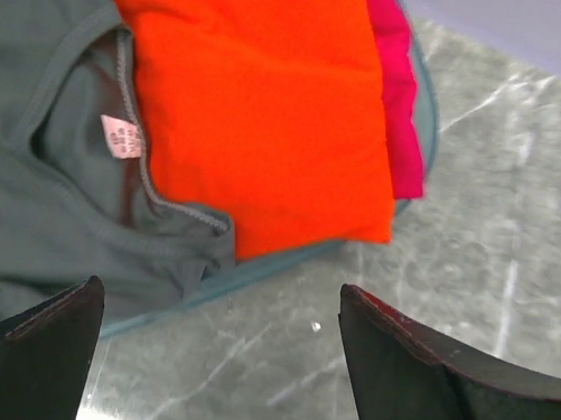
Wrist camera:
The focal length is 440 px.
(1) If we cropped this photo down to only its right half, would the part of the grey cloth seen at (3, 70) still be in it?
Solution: no
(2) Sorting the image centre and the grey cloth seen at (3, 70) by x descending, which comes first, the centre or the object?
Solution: the centre
